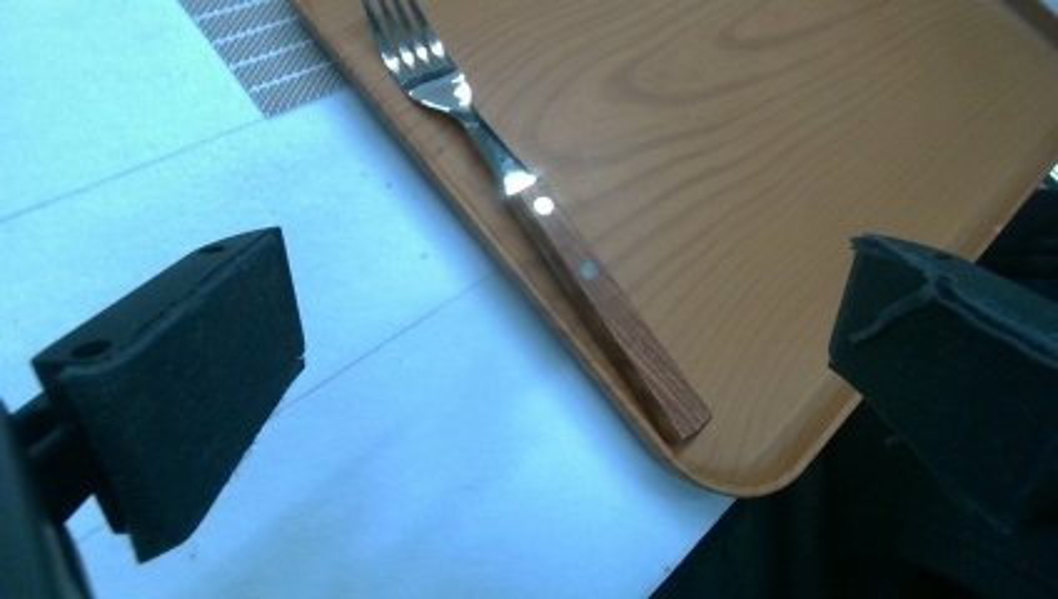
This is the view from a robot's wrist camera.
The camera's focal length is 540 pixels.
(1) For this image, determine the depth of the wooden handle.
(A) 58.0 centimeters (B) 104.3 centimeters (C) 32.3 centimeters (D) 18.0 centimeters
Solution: D
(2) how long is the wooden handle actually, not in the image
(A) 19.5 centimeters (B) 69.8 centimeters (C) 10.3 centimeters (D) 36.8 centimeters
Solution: C
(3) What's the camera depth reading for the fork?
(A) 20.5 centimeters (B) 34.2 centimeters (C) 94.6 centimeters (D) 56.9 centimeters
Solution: A
